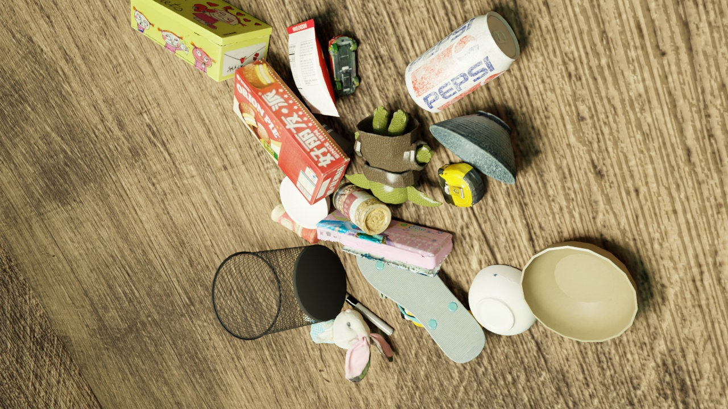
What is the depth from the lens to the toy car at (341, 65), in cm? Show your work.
Opposite edges: (341, 35), (346, 95)
Physical size across the view ≈ 9.2 cm
Apparent size = √((346 - 341)² + (95 - 35)²) = 60 px
Focal length ≈ 520 px
Depth = focal length · physical size / apparent size = 520 · 9.2 / 60 = 79.7 cm
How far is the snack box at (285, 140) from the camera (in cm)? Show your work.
Opposite edges: (236, 69), (336, 189)
Physical size across the view ≈ 26.3 cm
Apparent size = √((336 - 236)² + (189 - 69)²) = 156 px
Depth = focal length · physical size / apparent size = 520 · 26.3 / 156 = 87.7 cm
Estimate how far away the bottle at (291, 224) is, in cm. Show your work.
Opposite edges: (272, 209), (318, 242)
Physical size across the view ≈ 10.9 cm
Apparent size = √((318 - 272)² + (242 - 209)²) = 57 px
Depth = focal length · physical size / apparent size = 520 · 10.9 / 57 = 99.4 cm
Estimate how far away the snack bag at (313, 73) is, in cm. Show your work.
Opposite edges: (297, 23), (323, 115)
Physical size across the view ≈ 15.0 cm
Apparent size = √((323 - 297)² + (115 - 23)²) = 96 px
Depth = focal length · physical size / apparent size = 520 · 15.0 / 96 = 81.2 cm
